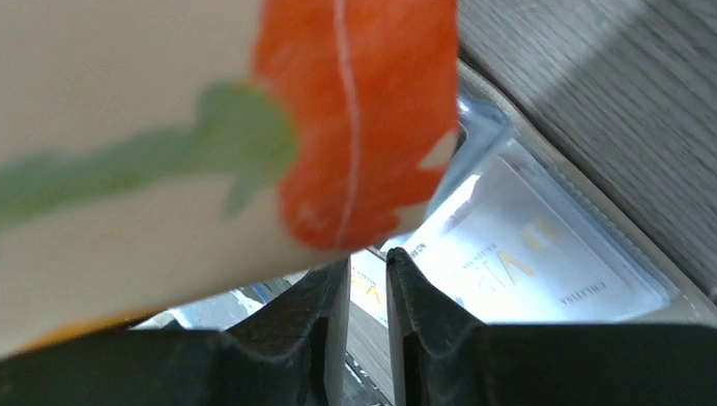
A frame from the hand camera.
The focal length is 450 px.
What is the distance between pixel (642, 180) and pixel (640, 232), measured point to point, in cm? 1.5
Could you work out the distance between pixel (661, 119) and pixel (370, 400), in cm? 29.6
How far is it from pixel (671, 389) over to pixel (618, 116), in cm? 9.2
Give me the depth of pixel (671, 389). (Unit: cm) 3.1
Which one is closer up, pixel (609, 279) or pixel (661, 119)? pixel (661, 119)
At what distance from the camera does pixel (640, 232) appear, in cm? 11.5
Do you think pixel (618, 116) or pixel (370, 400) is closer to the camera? pixel (618, 116)
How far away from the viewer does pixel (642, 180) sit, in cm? 11.0
